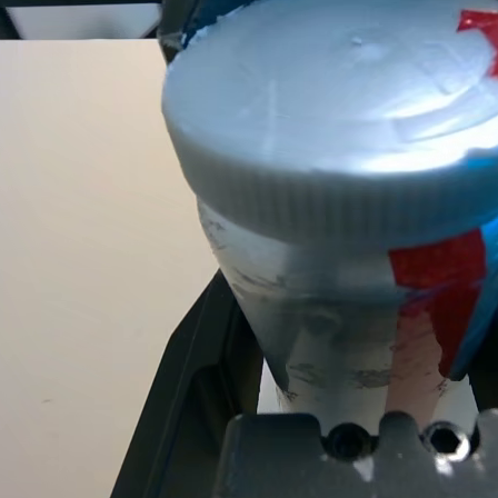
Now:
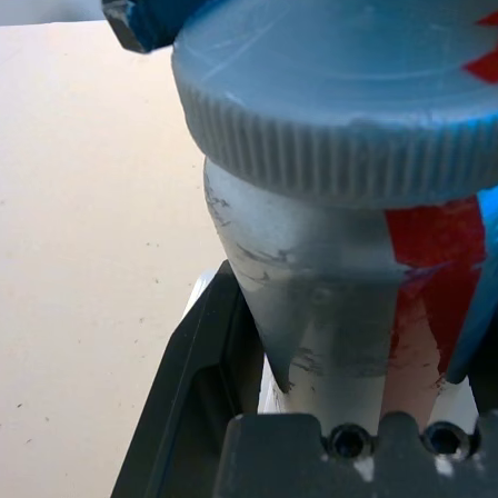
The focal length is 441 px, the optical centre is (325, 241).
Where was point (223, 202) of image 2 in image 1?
moved
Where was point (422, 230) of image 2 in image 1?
moved
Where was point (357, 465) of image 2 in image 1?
on the gripper
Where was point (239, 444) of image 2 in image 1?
on the gripper
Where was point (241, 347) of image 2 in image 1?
on the gripper
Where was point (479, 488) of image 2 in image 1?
on the gripper
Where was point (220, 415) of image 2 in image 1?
on the gripper
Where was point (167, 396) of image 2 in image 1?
on the gripper
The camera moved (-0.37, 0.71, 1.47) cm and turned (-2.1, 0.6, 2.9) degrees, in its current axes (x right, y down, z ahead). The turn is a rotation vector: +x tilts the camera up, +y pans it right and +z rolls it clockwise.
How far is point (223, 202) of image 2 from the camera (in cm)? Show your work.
Match in image 1: it moved, so can't triangulate
Depth by eye ≈ 6.7 cm
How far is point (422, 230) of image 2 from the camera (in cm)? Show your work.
Match in image 1: it moved, so can't triangulate
Depth by eye ≈ 6.0 cm
